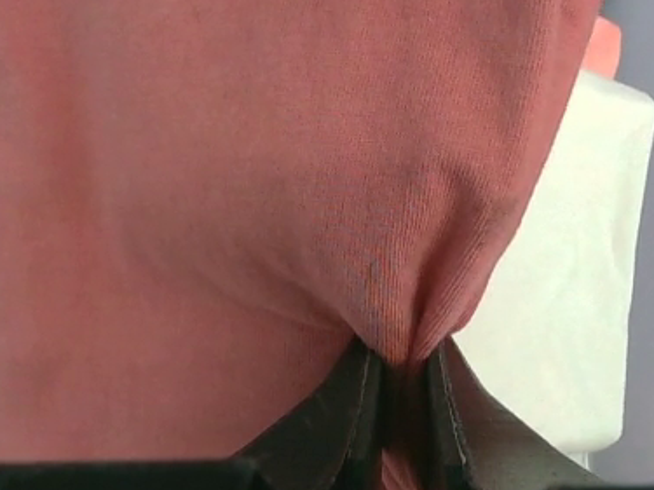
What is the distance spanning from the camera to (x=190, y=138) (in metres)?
0.132

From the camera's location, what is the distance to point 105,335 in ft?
0.464

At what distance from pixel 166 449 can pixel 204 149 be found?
0.062 metres

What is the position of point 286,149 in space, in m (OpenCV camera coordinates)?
(-0.007, -0.017, 0.127)

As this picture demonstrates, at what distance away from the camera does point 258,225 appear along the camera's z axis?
129 millimetres

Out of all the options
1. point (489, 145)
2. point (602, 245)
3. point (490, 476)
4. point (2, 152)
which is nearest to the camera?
point (490, 476)

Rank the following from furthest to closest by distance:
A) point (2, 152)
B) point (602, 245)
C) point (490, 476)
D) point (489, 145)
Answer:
point (602, 245) > point (2, 152) > point (489, 145) > point (490, 476)

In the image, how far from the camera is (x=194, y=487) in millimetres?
34

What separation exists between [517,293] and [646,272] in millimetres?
209

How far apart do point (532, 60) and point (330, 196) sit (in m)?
0.043

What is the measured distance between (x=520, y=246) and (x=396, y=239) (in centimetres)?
23.1

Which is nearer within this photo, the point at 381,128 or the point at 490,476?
the point at 490,476

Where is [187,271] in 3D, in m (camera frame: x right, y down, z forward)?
(-0.027, 0.005, 0.137)

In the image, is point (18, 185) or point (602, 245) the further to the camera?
point (602, 245)

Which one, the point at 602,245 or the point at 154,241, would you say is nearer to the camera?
the point at 154,241

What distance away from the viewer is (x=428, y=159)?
12.4 centimetres

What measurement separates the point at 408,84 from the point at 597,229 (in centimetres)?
27.6

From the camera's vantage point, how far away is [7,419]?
148 mm

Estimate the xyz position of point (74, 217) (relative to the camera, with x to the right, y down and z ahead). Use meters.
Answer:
(-0.050, -0.005, 0.142)

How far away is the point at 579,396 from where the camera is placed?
14.18 inches

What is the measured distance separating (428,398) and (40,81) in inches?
3.92

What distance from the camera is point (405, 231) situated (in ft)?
0.409

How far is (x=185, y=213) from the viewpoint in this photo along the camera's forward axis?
0.133m
